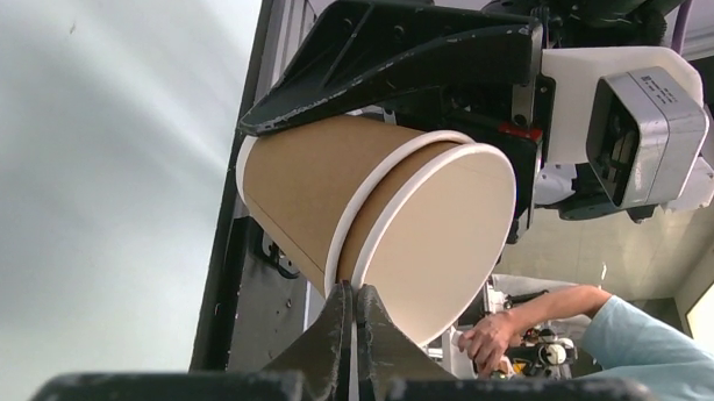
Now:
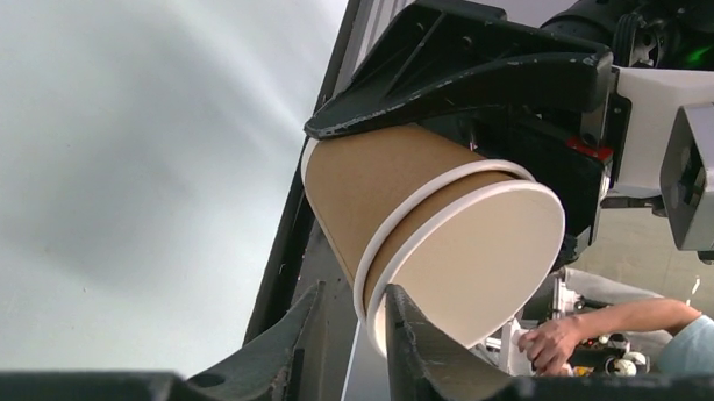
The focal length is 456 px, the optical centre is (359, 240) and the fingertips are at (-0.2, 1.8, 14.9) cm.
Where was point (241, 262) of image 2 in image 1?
[173, 306]
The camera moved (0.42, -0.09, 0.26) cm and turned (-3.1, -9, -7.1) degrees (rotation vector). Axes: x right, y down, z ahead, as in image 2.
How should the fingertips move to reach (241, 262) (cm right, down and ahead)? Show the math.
Match in image 1: (173, 306)
Lens distortion: small
Corrected for the turn = (173, 306) rotated by (3.1, 9, 7.1) degrees = (248, 260)
Disparity in x = 248 - 241 = 7 px, too small to triangulate
Estimated depth ≈ 35.1 cm
Right of the camera = (x - centre x) * depth / focal length = (241 - 359) * 35.1 / 456 = -9.1 cm
Down from the camera = (y - centre y) * depth / focal length = (262 - 240) * 35.1 / 456 = 1.7 cm
Offset = (right, down, depth) - fingertips = (-9.1, 1.7, 35.1) - (-0.2, 1.8, 14.9) = (-8.9, -0.1, 20.2) cm
Between the fingers? no
